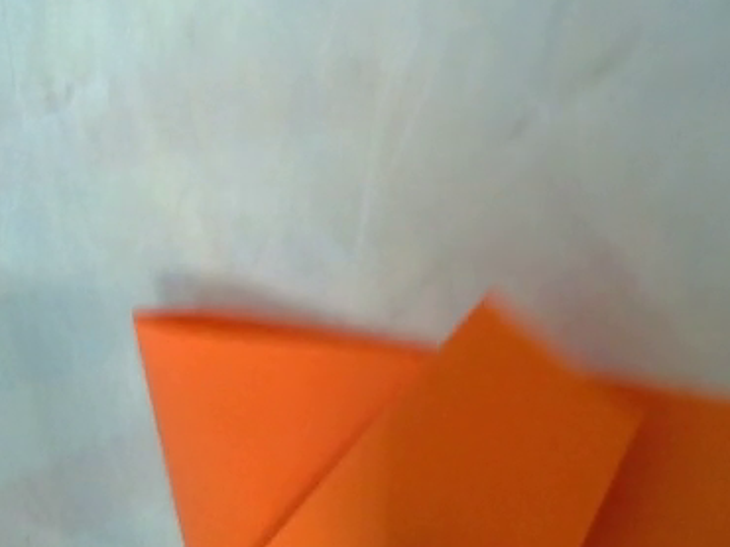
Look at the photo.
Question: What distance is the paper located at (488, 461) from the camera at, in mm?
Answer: 79mm from the camera.

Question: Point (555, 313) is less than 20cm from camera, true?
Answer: Yes.

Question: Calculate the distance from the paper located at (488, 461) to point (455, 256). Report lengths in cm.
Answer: roughly 2cm

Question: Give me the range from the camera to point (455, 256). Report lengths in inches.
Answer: Close to 3in.

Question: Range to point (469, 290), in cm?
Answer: Roughly 8cm from the viewpoint.

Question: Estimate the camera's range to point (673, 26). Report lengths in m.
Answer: Point (673, 26) sits about 0.06m away.

